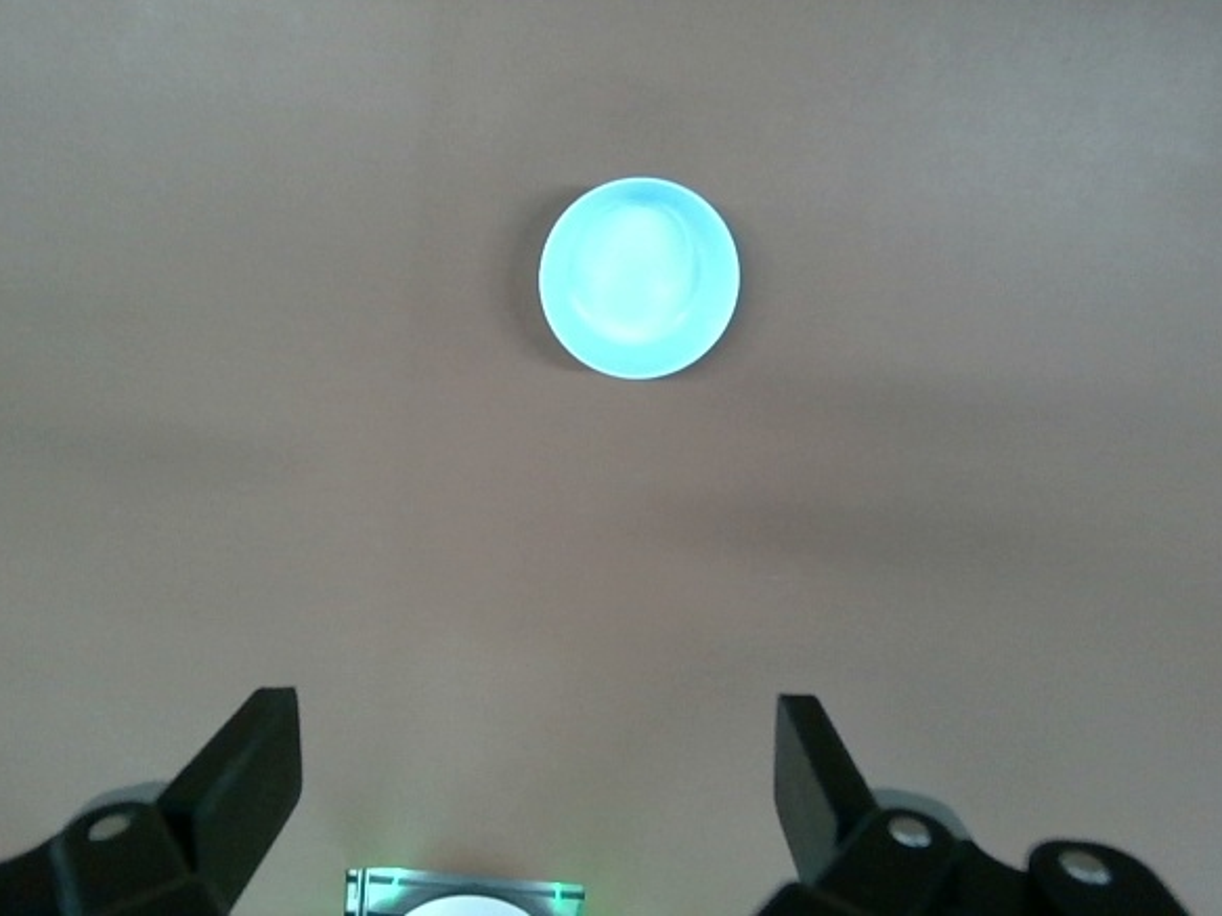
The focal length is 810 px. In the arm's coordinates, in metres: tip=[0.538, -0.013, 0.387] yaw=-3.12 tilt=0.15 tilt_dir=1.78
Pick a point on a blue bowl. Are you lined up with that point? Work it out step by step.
Blue bowl: at (638, 277)
Spot straight below the gripper: (558, 352)
Error right in the picture ≈ 0.052 m
Error up in the picture ≈ 0.049 m
Picture right, in the arm's axes = (cos(yaw), sin(yaw)) = (cos(-3.12), sin(-3.12)) = (-1.000, -0.022)
Picture up, in the arm's axes = (-sin(yaw), cos(yaw)) = (0.022, -1.000)
Move = error right × picture right + error up × picture up = 0.052 × (-1.000, -0.022) + 0.049 × (0.022, -1.000) = (-0.051, -0.050) m
Goal = tip + move = (0.538, -0.013) + (-0.051, -0.050) = (0.487, -0.063) m
Distance to move = √((-0.051)² + (-0.050)²) = 0.071 m
Lined up (within 0.02 m)? 0.071 ≥ 0.02, so no
